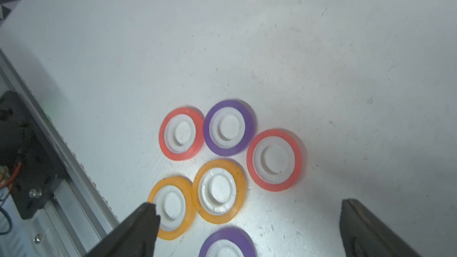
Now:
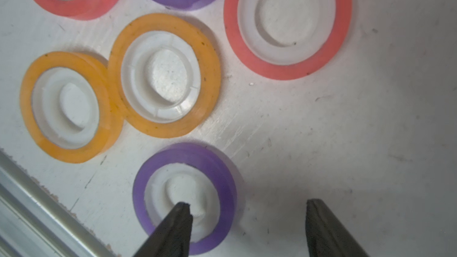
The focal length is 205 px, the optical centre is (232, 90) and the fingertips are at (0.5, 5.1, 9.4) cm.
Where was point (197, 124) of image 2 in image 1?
[234, 215]
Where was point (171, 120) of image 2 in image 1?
[221, 213]
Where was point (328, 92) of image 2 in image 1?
[300, 197]
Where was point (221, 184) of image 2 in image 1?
[247, 254]
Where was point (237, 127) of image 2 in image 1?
[255, 217]
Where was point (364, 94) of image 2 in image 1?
[317, 198]
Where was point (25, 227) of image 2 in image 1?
out of view
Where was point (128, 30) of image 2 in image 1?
[203, 167]
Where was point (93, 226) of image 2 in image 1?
out of view
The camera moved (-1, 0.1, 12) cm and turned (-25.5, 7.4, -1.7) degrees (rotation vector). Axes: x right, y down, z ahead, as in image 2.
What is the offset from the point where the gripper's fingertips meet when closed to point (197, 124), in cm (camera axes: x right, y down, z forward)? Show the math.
In image 1: (234, 215)
Lens distortion: small, but non-square pixels can throw off triangulation
Estimated depth ≈ 9.6 cm
Right of the camera = (x − centre x) × depth ÷ focal length = (197 − 232) × 9.6 ÷ 205 = -1.6 cm
Down from the camera = (y − centre y) × depth ÷ focal length = (124 − 90) × 9.6 ÷ 205 = 1.6 cm
Offset = (right, down, depth) − fingertips = (-1.6, 1.6, 9.6) − (0.5, 5.1, 9.4) = (-2.1, -3.5, 0.2) cm
Between the fingers? no
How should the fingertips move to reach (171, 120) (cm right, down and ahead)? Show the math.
In image 1: (221, 213)
Lens distortion: small
Corrected for the turn = (221, 213) rotated by (25.5, -7.4, 1.7) degrees = (195, 110)
Parallax in x = 195 − 171 = 24 px
Pixels from centre = 195 − 232 = -37 px
Depth = (focal length × move right − pixels from centre × move ahead) ÷ parallax = (205 × (-1) − (-37) × 12) ÷ 24 = (-205 − (-444)) ÷ 24 = 239 ÷ 24 = 10.0 cm
Right of the camera = (x − centre x) × depth ÷ focal length = (171 − 232) × 10.0 ÷ 205 = -3.0 cm
Down from the camera = (y − centre y) × depth ÷ focal length = (120 − 90) × 10.0 ÷ 205 = 1.5 cm
Offset = (right, down, depth) − fingertips = (-3.0, 1.5, 10.0) − (0.5, 5.1, 9.4) = (-3.5, -3.6, 0.6) cm
Between the fingers? no
